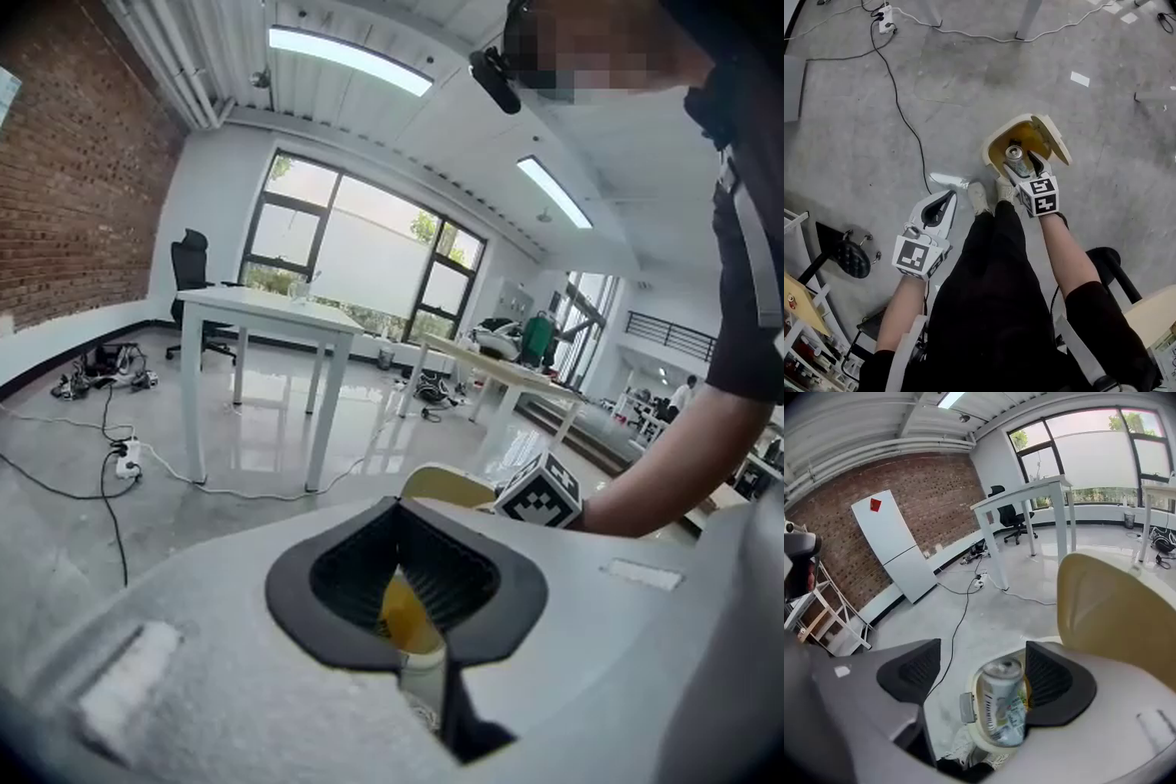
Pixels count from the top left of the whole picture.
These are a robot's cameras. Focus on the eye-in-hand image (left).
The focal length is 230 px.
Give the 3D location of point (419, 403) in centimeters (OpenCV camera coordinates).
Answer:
(30.2, 12.2, 243.8)

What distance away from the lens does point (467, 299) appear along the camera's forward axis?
12.305 feet

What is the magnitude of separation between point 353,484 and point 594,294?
24.145ft

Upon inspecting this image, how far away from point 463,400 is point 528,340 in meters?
2.34

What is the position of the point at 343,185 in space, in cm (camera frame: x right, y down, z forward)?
(-64.3, -273.3, 240.1)

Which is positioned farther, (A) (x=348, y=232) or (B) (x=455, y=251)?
(B) (x=455, y=251)

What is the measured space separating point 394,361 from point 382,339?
39.8 cm

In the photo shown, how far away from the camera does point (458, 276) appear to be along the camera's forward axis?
3.56 m

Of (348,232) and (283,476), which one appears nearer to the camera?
(283,476)

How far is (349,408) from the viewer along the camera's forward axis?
1.89 m

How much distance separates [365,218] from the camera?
2.71 metres

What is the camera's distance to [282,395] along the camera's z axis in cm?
170.4

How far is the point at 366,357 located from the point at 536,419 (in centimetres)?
265.8

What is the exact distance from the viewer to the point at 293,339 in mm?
2893

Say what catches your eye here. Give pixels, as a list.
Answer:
- yellow wrapper (406, 610)

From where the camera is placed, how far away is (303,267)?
2729mm

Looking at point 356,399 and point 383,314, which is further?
point 383,314

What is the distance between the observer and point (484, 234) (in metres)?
3.24
